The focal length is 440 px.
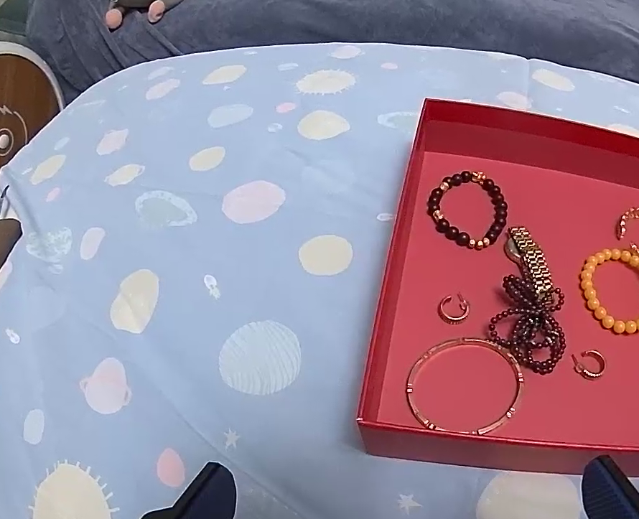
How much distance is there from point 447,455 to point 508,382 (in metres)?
0.056

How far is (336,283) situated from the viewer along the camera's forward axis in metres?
0.263

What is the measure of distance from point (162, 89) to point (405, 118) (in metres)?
0.310

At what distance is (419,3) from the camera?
0.791 metres

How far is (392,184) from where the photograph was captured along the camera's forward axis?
1.035ft

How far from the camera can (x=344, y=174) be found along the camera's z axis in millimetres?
329

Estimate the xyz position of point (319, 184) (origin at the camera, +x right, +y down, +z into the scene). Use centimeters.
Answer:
(-0.1, -5.6, 32.6)

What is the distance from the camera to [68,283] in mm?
301

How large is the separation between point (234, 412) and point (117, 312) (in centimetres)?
11.7

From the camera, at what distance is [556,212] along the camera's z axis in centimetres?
27.7

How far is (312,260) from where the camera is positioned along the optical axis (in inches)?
10.91

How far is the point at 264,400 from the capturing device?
0.219 m

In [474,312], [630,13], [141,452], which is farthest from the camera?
[630,13]

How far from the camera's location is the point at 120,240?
322 millimetres

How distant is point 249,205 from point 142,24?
3.027 feet

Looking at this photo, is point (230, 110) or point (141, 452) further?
point (230, 110)

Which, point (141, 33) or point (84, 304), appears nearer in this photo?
point (84, 304)

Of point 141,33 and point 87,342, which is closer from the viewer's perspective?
point 87,342

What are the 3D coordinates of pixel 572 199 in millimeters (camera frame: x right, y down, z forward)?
(181, -50, 285)

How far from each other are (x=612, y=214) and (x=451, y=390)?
19.1 cm

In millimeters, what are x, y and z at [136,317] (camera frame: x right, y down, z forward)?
(-120, 33, 268)

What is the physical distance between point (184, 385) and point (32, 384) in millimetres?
125

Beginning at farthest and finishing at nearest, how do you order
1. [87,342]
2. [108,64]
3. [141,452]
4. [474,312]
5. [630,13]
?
1. [108,64]
2. [630,13]
3. [87,342]
4. [474,312]
5. [141,452]
